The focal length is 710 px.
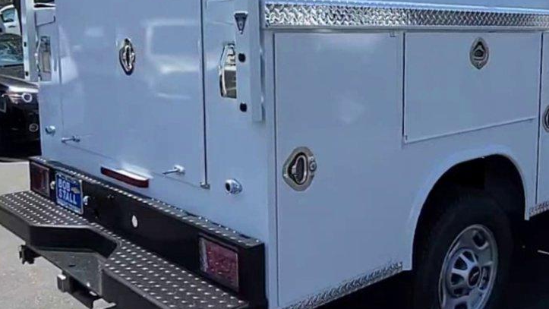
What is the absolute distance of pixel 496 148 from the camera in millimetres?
3474

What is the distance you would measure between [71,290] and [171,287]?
0.92 m

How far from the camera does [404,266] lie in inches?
121

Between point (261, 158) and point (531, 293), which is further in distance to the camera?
point (531, 293)

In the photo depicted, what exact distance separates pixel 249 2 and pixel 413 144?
1.03 m

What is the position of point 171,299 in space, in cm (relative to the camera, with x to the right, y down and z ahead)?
(-36, 52, 270)

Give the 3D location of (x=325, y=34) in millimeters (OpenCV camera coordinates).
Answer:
(192, -448, 2624)

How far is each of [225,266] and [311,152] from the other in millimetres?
536

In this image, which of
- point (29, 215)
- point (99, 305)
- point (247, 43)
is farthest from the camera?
point (99, 305)

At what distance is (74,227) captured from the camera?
3484 mm

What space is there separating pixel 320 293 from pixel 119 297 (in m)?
0.78

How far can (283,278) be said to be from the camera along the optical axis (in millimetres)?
2667

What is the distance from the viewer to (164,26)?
311 centimetres

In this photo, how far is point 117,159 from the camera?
3.58m

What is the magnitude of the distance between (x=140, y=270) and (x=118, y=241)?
15.4 inches

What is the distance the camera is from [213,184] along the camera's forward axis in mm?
2902

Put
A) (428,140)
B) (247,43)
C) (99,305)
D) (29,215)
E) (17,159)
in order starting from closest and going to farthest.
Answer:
(247,43) → (428,140) → (29,215) → (99,305) → (17,159)

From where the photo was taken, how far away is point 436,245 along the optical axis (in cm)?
321

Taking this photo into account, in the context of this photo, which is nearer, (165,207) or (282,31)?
(282,31)

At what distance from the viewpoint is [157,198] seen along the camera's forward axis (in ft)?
10.8

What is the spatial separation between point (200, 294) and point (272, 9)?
1.09 metres

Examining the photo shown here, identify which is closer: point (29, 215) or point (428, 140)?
point (428, 140)

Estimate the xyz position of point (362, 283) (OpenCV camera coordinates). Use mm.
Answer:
(367, 530, 2930)
